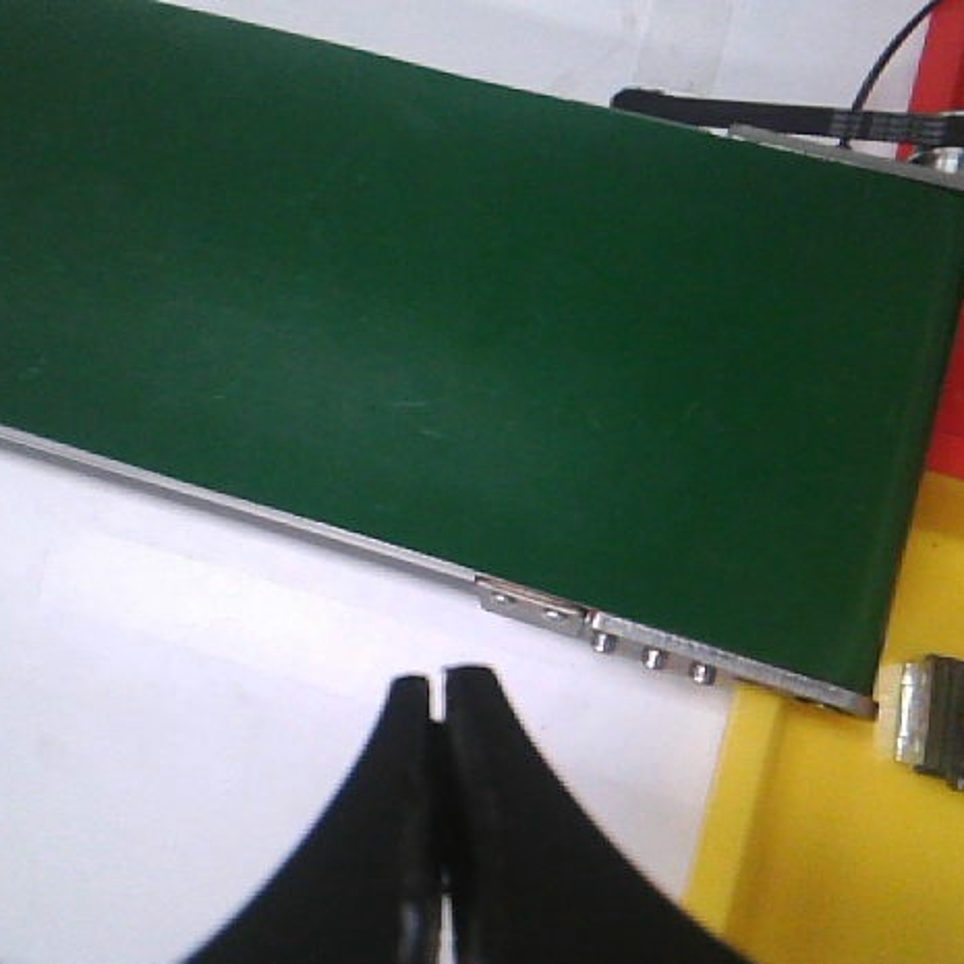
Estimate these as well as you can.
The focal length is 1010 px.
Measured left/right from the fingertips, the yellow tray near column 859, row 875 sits 12.8cm right.
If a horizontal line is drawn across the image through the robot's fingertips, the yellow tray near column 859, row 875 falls below it.
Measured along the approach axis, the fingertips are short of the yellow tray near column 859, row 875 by 15.3cm.
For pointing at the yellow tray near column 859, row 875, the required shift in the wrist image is down.
